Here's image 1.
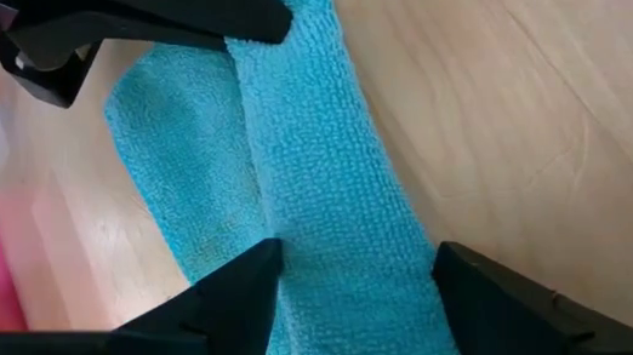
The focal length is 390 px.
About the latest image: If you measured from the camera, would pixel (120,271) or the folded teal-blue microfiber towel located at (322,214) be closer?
the folded teal-blue microfiber towel located at (322,214)
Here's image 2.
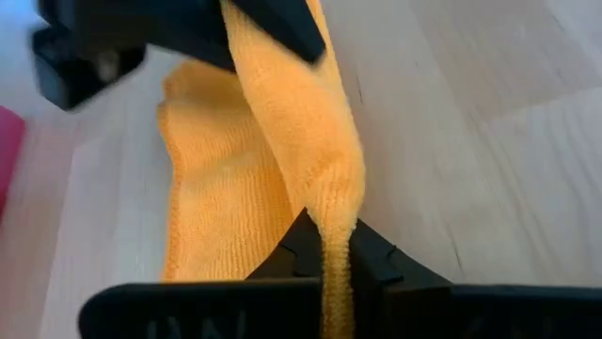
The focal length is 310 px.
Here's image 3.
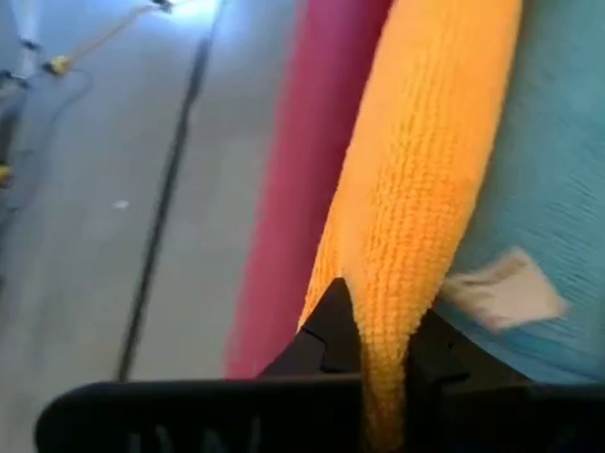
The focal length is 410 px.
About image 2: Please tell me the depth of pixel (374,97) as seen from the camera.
approx. 142 mm
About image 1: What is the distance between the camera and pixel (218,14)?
approx. 117 mm
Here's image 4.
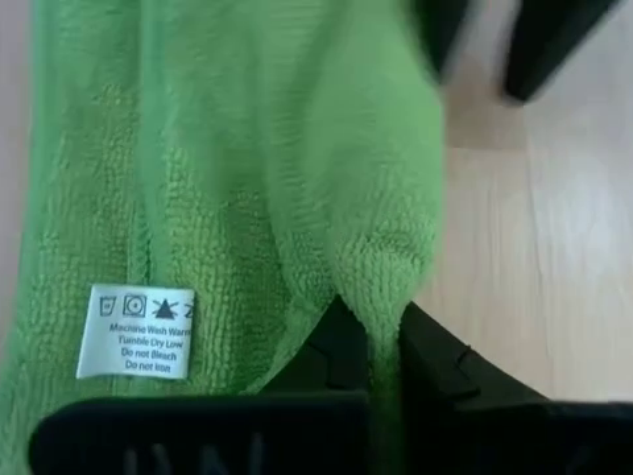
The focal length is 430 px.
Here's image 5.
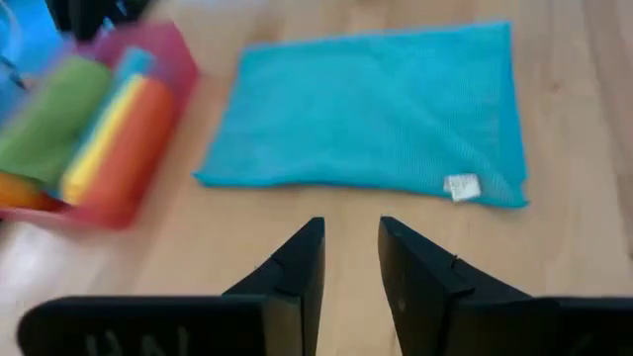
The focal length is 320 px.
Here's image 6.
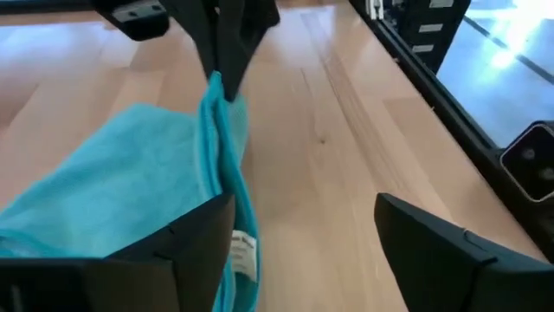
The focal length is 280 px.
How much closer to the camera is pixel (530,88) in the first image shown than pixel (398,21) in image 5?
287 mm
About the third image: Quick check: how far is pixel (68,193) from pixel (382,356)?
approx. 2097 mm
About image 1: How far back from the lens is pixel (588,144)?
approx. 86 mm
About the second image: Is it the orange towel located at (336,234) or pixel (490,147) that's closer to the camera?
the orange towel located at (336,234)
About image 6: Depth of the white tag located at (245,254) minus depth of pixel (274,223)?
approx. -59 mm
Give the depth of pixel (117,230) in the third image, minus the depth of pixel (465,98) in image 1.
1530 mm
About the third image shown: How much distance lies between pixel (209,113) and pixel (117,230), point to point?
approx. 578 mm
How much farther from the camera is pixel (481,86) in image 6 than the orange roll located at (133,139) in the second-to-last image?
1257 mm
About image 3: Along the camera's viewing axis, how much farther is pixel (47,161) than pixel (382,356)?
approx. 1988 mm
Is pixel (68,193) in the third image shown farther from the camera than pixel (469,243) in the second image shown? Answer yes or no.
yes
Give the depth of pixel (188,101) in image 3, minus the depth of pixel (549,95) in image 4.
1444 mm
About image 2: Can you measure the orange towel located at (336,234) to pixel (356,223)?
approx. 10 mm
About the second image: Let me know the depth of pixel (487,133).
approx. 119 mm
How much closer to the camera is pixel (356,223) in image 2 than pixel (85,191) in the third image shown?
1732 mm
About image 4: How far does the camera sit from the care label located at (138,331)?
approx. 107 mm
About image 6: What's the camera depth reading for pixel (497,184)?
approx. 227 mm
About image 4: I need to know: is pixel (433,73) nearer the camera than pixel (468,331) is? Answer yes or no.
yes
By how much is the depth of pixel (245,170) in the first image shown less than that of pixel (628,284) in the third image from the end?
27 mm
